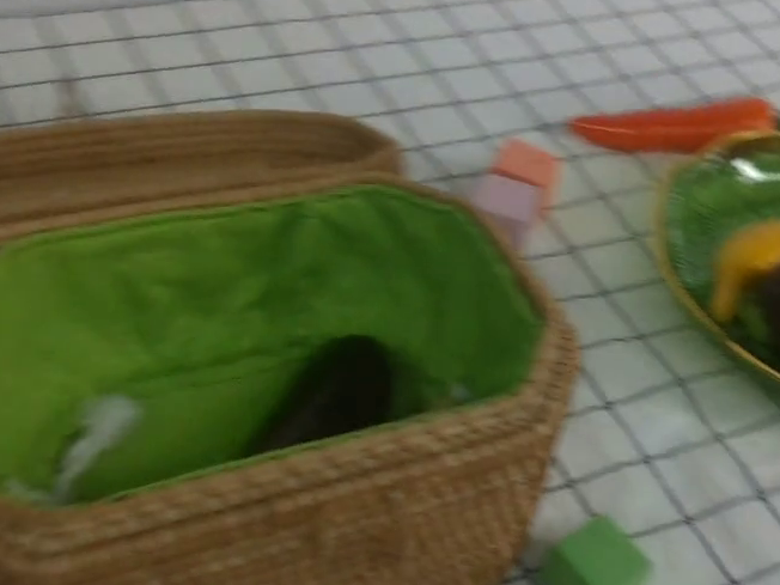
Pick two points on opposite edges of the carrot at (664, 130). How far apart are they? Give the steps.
Physical size ~ 13.7 cm
Endpoints: (587, 140), (777, 117)
Apparent size = sqrt((777 - 587)**2 + (140 - 117)**2) = 191 px
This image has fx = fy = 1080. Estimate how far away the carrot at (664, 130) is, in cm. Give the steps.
Distance from the camera = focal length * physical size / apparent size = 1080 * 13.7 / 191 = 77.5 cm
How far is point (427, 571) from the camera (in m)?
0.458
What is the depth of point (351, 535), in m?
0.408
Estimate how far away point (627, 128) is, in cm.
75.8
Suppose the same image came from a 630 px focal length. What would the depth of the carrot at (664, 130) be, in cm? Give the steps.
Distance from the camera = focal length * physical size / apparent size = 630 * 13.7 / 191 = 45.2 cm
